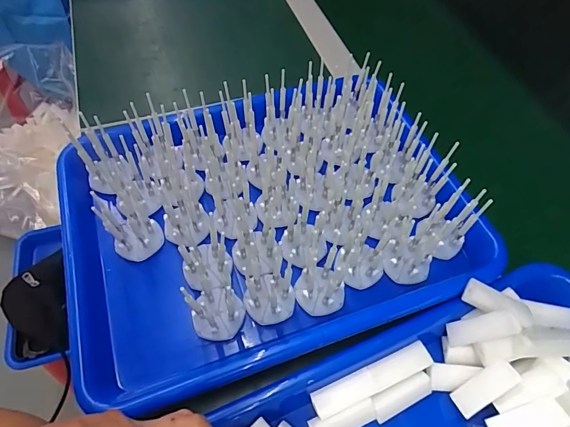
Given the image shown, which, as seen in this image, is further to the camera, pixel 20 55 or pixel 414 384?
pixel 20 55

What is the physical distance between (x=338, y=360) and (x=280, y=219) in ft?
0.403

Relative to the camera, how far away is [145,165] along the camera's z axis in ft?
1.124

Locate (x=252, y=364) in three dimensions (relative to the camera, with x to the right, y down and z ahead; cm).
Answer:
(-2.2, 10.2, 25.8)

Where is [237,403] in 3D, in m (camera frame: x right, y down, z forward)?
(-0.031, 0.125, 0.251)

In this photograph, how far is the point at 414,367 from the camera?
274 mm

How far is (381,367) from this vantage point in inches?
10.77

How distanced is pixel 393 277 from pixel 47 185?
0.815 meters

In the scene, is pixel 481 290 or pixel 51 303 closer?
pixel 481 290

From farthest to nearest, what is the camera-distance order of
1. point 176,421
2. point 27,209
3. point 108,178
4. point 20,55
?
point 27,209 → point 20,55 → point 108,178 → point 176,421

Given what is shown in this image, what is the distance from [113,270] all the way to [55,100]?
0.836 m

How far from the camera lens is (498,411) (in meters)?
0.256

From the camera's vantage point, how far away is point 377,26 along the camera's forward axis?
916mm

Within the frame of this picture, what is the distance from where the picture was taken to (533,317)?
0.913ft

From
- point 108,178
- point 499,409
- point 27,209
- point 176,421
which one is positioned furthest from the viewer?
point 27,209

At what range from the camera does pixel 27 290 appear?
1.999 feet

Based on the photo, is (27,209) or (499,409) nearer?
(499,409)

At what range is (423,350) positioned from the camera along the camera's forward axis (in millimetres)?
280

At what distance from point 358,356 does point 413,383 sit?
4.4 centimetres

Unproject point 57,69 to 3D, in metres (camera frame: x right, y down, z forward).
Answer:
(-0.509, -0.322, 0.840)

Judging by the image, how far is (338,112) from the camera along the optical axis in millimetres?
381

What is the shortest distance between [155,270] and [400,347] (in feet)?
0.666

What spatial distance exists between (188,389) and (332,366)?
9.8 cm
